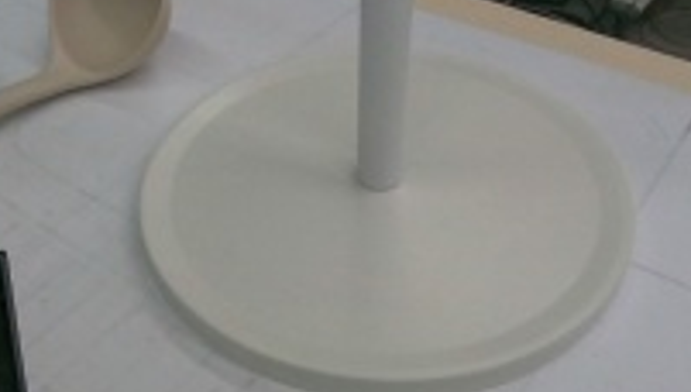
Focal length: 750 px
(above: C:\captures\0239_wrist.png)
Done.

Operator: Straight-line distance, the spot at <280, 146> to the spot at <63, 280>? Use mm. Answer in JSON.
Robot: {"result_mm": 112}
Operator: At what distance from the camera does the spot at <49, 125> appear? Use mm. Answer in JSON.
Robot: {"result_mm": 374}
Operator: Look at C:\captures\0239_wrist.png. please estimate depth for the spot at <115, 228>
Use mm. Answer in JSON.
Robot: {"result_mm": 318}
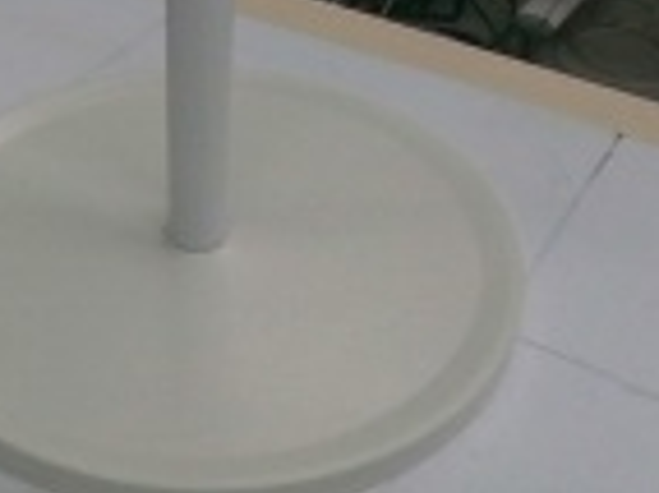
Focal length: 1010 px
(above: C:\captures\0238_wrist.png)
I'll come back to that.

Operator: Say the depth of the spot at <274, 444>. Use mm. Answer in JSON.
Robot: {"result_mm": 269}
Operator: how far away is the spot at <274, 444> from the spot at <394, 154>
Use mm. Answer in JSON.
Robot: {"result_mm": 144}
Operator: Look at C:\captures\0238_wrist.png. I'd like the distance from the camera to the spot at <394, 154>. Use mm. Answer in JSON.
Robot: {"result_mm": 379}
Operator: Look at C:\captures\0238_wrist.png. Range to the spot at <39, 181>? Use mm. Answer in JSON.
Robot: {"result_mm": 347}
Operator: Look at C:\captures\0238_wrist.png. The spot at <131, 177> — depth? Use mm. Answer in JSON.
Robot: {"result_mm": 353}
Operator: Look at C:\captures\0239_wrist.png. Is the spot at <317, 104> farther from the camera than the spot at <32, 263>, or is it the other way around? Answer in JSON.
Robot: {"result": "spot at <317, 104>"}
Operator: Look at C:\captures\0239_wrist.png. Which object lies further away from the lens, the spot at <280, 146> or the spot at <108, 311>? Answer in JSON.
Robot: {"result": "spot at <280, 146>"}
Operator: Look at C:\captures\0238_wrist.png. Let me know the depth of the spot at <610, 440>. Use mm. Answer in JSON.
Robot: {"result_mm": 301}
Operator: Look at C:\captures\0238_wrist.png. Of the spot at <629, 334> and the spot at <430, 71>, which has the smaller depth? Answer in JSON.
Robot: {"result": "spot at <629, 334>"}
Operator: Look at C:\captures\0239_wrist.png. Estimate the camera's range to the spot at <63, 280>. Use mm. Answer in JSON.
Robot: {"result_mm": 296}
